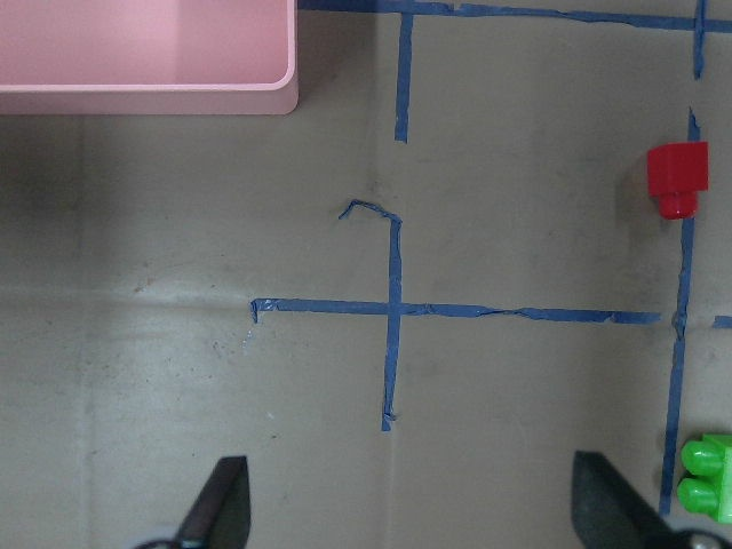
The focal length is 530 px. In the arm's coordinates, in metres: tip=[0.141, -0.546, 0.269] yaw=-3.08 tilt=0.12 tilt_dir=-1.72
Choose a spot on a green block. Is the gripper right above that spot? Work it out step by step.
Green block: pixel (706, 475)
Going straight down, the gripper lands at: (376, 346)
Error right in the picture ≈ 0.265 m
Error up in the picture ≈ -0.109 m
Picture right, in the arm's axes = (cos(yaw), sin(yaw)) = (cos(-3.08), sin(-3.08)) = (-0.998, -0.062)
Picture up, in the arm's axes = (-sin(yaw), cos(yaw)) = (0.062, -0.998)
Move = error right × picture right + error up × picture up = 0.265 × (-0.998, -0.062) + (-0.109) × (0.062, -0.998) = (-0.271, 0.092) m
New position = tip + move = (0.141, -0.546) + (-0.271, 0.092) = (-0.130, -0.454) m
Length of the move = √((-0.271)² + 0.092²) = 0.286 m
Lined up (within 0.02 m)? 0.286 ≥ 0.02, so no
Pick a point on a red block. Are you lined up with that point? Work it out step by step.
Red block: pixel (675, 177)
Going straight down, the gripper lands at: (376, 346)
Error right in the picture ≈ 0.227 m
Error up in the picture ≈ 0.127 m
Picture right, in the arm's axes = (cos(yaw), sin(yaw)) = (cos(-3.08), sin(-3.08)) = (-0.998, -0.062)
Picture up, in the arm's axes = (-sin(yaw), cos(yaw)) = (0.062, -0.998)
Move = error right × picture right + error up × picture up = 0.227 × (-0.998, -0.062) + 0.127 × (0.062, -0.998) = (-0.219, -0.141) m
New position = tip + move = (0.141, -0.546) + (-0.219, -0.141) = (-0.078, -0.687) m
Length of the move = √((-0.219)² + (-0.141)²) = 0.260 m
Lined up (within 0.02 m)? 0.260 ≥ 0.02, so no
